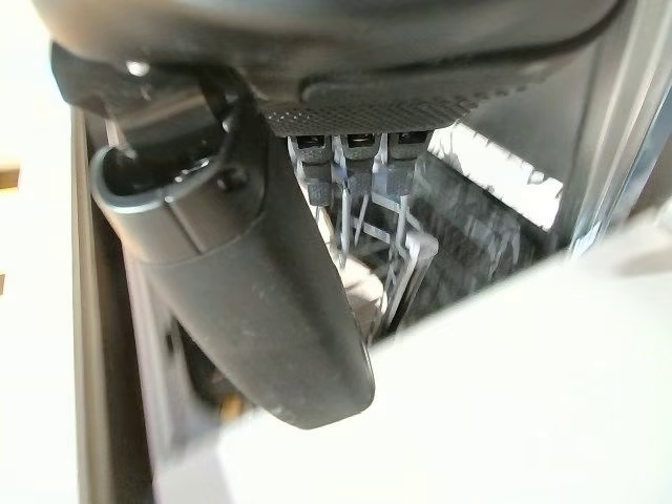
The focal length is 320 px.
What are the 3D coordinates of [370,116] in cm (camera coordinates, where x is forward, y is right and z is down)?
(7.4, 0.8, -3.4)

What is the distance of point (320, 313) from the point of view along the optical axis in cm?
7.9

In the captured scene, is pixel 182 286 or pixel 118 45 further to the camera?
pixel 182 286

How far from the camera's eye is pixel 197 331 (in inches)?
2.98

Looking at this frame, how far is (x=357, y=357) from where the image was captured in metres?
0.097

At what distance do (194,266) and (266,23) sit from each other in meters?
0.043

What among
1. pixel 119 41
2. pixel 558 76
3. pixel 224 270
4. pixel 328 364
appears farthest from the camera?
pixel 558 76

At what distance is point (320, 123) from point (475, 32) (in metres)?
0.038

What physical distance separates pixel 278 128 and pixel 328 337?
56 mm

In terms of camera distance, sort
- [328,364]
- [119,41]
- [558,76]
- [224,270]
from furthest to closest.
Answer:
[558,76]
[328,364]
[224,270]
[119,41]

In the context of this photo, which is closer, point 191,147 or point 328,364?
point 191,147

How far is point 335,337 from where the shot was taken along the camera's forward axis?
86mm

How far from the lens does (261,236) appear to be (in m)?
0.061

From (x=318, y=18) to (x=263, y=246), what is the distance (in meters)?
0.037

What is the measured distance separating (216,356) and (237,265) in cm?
3.2

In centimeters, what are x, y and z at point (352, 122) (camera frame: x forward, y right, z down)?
(7.7, 0.4, -3.4)

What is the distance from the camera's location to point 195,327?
75 mm

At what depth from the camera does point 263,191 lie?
0.058 meters

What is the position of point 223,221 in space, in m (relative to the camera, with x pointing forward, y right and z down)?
(0.057, -0.020, -0.007)

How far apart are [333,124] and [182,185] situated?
0.135 ft

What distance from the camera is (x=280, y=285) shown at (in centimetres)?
6.8

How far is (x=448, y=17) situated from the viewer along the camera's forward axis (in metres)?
0.045
